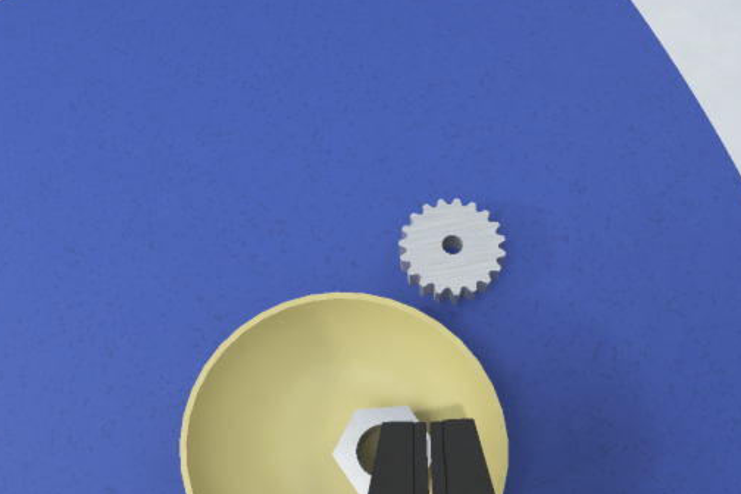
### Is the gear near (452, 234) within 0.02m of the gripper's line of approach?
no

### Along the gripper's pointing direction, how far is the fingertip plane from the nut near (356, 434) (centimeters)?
That'd be 8.9cm.

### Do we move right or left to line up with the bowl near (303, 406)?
Left.

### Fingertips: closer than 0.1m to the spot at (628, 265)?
no

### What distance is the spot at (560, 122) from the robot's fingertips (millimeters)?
Looks like 263mm.

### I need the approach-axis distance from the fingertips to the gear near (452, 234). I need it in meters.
Approx. 0.174m.

